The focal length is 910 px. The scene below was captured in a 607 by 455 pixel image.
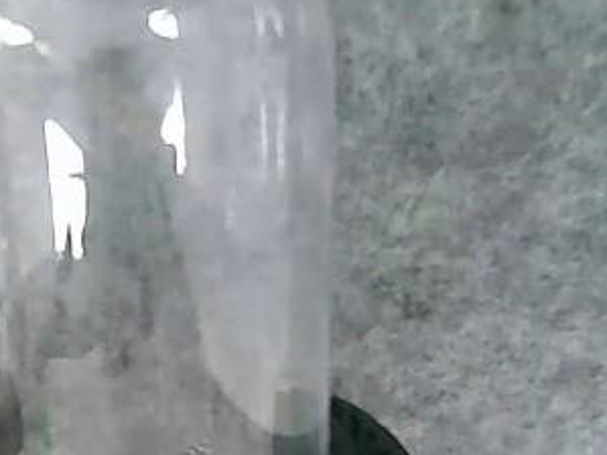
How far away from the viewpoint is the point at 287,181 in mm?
113

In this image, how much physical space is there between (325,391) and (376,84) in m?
0.041

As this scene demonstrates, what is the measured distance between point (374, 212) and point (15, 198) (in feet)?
0.152

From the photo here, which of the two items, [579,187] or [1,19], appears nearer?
[1,19]

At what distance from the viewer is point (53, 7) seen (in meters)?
0.100

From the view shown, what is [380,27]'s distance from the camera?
0.114 metres

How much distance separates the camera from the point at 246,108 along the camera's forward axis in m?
0.108

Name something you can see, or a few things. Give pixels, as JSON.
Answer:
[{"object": "clear bottle", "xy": [126, 124]}]

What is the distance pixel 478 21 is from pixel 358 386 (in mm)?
51

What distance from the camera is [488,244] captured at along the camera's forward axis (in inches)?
4.98

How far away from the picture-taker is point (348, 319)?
0.412 feet

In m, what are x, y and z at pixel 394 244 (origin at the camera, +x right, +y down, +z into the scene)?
(0.012, 0.002, 0.124)

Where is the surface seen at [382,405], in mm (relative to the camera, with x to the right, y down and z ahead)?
(11, 25, 132)

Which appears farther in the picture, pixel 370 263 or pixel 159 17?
pixel 370 263

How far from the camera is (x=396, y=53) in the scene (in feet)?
0.379

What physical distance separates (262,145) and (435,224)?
0.028m

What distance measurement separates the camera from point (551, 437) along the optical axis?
0.454 feet

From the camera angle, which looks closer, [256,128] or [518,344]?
[256,128]
